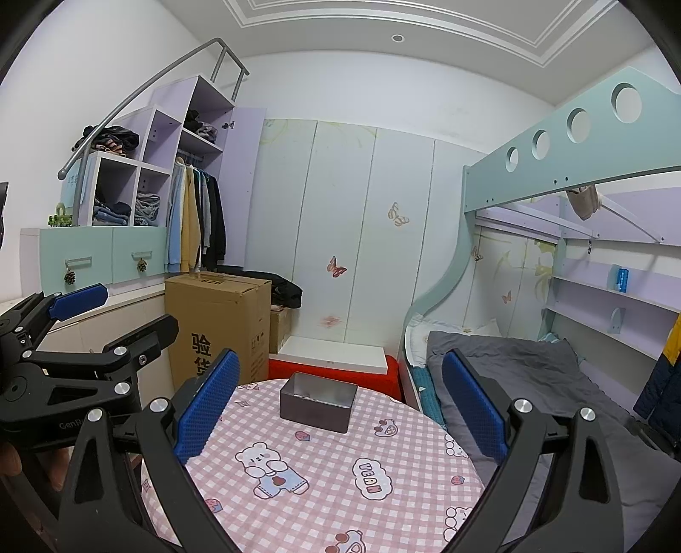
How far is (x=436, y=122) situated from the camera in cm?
149.9

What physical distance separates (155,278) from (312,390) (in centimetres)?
102.2

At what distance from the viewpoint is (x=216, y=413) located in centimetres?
8.5

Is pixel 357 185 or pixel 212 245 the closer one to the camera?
pixel 212 245

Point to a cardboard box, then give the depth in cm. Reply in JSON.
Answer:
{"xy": [221, 323], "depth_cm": 100.6}

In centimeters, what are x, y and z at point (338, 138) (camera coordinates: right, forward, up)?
(-0.9, 155.4, 90.9)

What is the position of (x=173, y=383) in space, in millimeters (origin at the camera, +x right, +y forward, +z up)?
(-870, 1097, -560)

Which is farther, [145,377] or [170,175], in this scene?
[170,175]

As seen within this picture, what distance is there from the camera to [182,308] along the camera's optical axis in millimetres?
1016

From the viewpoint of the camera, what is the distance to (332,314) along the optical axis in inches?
67.37

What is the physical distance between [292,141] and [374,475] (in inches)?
70.01

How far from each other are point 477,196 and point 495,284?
2.125ft

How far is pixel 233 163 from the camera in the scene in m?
1.54

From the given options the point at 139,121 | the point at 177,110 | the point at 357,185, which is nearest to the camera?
the point at 139,121

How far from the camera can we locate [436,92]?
4.803 feet

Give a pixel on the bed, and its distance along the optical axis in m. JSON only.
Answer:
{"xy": [532, 370], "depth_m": 1.078}

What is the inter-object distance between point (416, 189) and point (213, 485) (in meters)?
1.70

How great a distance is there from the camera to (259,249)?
1683mm

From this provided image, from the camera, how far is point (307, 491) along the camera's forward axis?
299mm

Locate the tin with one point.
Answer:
(317, 400)
